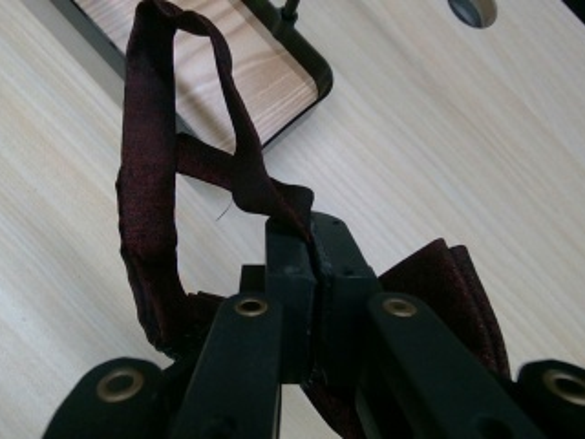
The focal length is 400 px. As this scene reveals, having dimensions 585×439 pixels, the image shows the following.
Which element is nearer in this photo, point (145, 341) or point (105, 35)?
point (145, 341)

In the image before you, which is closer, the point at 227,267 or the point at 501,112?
the point at 227,267

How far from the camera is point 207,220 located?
238mm

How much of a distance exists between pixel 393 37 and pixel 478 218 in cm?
15.2

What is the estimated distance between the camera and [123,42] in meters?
0.237

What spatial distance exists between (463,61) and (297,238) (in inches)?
11.81

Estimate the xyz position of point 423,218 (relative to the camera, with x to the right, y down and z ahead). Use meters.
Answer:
(0.091, -0.001, 0.284)

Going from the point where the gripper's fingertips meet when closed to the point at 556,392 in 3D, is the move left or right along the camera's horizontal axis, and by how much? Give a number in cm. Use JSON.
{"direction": "right", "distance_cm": 3.4}

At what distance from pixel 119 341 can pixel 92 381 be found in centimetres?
17.3

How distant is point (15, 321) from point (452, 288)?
8.36 inches

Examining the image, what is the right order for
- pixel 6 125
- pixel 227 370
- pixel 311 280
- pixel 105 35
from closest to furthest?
pixel 227 370 < pixel 311 280 < pixel 6 125 < pixel 105 35

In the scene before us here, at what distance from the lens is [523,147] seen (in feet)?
1.073

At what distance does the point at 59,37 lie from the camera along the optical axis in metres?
0.235

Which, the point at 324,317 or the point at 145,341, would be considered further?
the point at 145,341

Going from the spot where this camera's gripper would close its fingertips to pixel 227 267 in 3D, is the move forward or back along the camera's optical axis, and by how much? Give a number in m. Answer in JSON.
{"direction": "forward", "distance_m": 0.122}

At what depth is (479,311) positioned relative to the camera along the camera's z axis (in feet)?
0.292

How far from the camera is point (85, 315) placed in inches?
8.16

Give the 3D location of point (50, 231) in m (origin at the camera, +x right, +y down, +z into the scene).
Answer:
(-0.134, 0.007, 0.211)

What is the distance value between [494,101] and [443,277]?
0.952 ft

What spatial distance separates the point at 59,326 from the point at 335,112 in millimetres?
218

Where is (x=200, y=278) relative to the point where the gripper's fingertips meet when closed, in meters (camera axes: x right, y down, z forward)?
(-0.055, 0.028, 0.116)

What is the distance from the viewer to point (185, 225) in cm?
23.4

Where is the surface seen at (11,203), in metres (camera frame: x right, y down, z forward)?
(-0.155, -0.009, 0.208)

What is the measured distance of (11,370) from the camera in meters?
0.192

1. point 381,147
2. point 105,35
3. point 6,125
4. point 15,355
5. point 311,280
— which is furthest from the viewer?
point 381,147

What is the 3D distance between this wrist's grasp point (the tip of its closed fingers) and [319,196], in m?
0.154

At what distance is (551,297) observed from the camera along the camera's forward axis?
30.2cm
